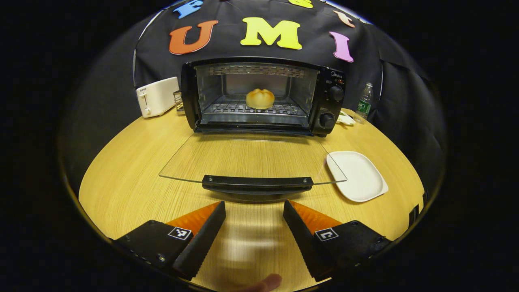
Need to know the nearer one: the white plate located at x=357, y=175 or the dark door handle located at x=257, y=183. The dark door handle
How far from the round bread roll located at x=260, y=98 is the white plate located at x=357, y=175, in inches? 10.3 in
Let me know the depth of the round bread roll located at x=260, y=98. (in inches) 10.1 in
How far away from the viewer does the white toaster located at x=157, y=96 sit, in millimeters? 318 mm
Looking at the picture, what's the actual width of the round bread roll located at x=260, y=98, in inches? 2.4 in
